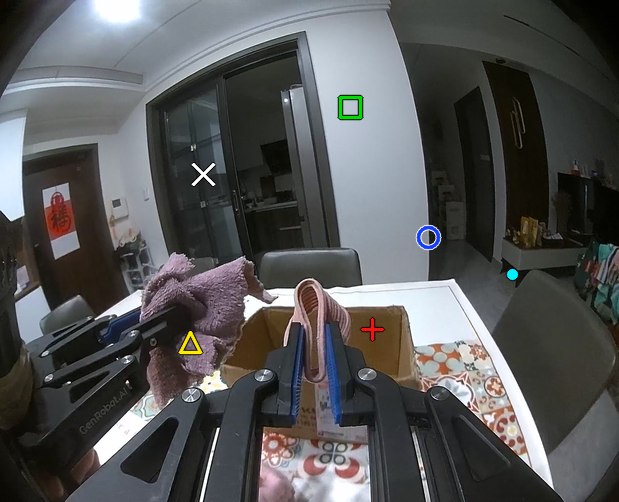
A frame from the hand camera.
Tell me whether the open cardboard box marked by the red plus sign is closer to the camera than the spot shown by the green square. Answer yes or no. Yes.
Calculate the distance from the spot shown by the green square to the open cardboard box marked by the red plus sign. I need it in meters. Roughly 1.36 m in a straight line.
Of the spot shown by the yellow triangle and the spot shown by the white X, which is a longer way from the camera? The spot shown by the white X is more distant.
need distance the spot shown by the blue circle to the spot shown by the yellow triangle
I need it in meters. The distance is about 1.51 m.
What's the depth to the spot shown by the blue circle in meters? Looks like 1.38 m.
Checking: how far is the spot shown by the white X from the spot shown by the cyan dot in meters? About 3.06 m, straight-line.
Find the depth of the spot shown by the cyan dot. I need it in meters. Maybe 1.84 m.
